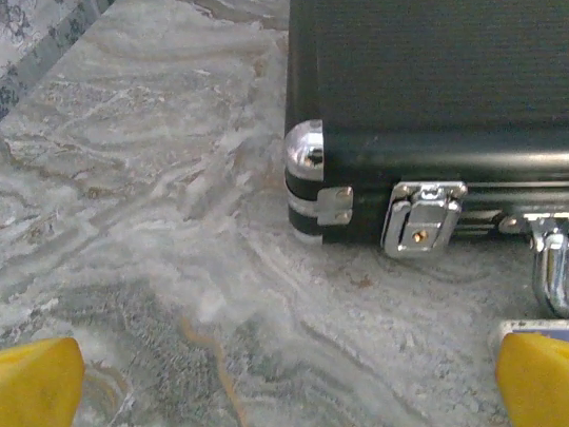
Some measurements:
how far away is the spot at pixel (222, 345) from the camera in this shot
about 0.167 meters
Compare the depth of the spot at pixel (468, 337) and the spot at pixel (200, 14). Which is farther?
the spot at pixel (200, 14)
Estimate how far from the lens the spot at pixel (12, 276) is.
about 0.194 meters
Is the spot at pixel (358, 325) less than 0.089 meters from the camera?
no
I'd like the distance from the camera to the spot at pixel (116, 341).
about 0.171 meters
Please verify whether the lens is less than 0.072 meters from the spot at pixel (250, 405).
no
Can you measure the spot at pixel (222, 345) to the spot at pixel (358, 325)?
about 0.056 meters
